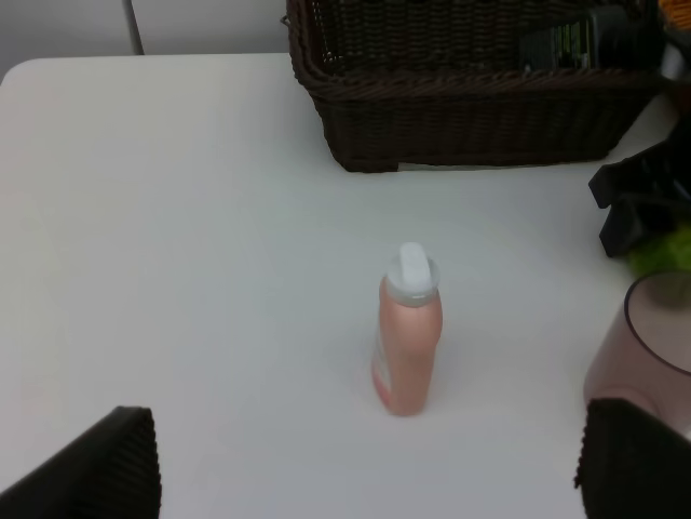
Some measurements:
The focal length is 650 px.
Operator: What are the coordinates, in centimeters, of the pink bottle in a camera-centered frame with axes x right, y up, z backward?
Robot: [3.0, -3.7, -34.1]
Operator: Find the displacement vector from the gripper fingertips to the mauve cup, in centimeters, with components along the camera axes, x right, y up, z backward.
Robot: [14.3, -2.1, -21.0]
